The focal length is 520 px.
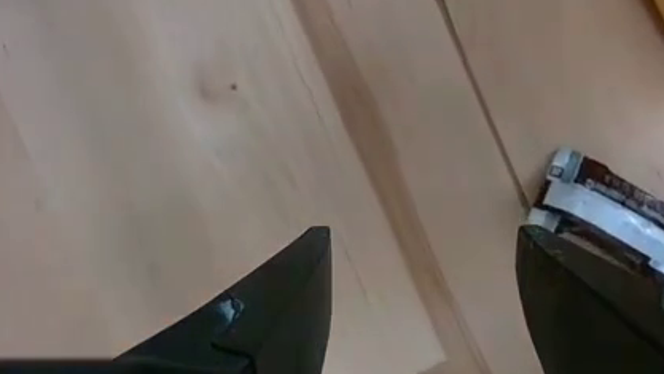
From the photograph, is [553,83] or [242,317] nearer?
[242,317]

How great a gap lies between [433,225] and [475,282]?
0.024 m

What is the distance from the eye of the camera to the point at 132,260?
0.162 meters

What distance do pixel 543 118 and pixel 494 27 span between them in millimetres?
35

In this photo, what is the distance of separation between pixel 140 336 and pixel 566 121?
0.496ft

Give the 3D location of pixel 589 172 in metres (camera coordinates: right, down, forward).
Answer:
(0.084, -0.005, 0.160)

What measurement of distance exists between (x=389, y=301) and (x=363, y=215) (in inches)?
1.13

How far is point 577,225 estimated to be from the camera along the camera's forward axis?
15.8 cm

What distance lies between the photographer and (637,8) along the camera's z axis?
0.169 meters

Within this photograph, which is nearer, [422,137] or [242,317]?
[242,317]

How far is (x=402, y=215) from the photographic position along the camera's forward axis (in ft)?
0.546

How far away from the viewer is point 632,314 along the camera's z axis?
0.068 meters

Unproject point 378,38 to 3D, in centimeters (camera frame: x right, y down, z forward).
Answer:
(1.5, -4.7, 16.4)

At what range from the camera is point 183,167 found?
162 millimetres

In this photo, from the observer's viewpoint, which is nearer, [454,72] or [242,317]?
[242,317]

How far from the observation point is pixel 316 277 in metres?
0.085

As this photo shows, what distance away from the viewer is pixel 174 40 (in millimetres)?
161

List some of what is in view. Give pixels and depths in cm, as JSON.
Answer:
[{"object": "stray dark candy", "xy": [629, 231], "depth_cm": 15.6}]
